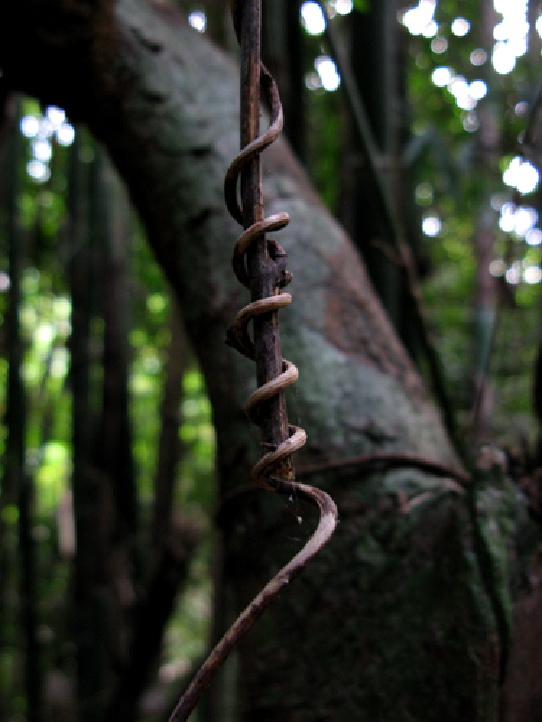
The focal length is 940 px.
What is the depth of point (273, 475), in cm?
38.0
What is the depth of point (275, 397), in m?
0.373
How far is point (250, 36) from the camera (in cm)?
38.7
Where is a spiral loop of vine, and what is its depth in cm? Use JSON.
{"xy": [271, 301], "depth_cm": 37.2}
